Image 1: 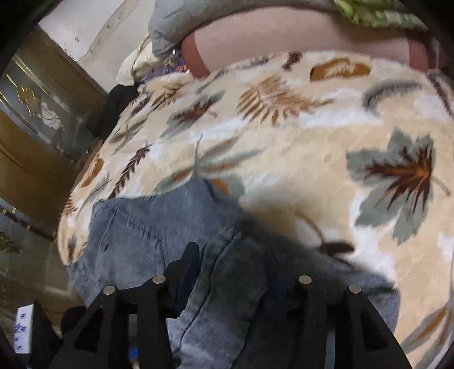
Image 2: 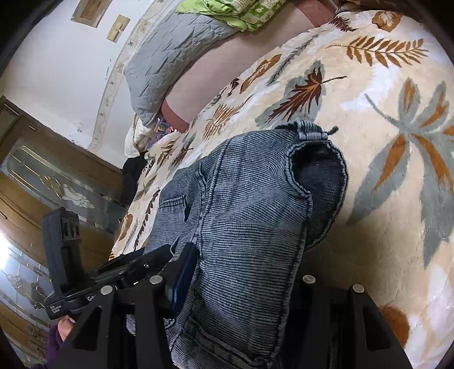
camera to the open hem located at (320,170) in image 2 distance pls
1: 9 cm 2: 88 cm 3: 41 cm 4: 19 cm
1: 9 cm
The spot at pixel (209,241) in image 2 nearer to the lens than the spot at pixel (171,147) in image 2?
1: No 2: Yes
2: Yes
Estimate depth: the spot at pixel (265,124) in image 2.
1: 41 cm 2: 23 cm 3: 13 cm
2: 23 cm
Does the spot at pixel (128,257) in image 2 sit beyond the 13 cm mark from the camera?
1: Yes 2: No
1: Yes
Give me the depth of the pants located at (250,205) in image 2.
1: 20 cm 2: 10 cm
2: 10 cm
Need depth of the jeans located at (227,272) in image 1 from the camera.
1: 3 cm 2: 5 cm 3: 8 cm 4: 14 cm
4: 14 cm
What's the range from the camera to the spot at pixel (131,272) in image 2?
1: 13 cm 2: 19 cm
1: 13 cm
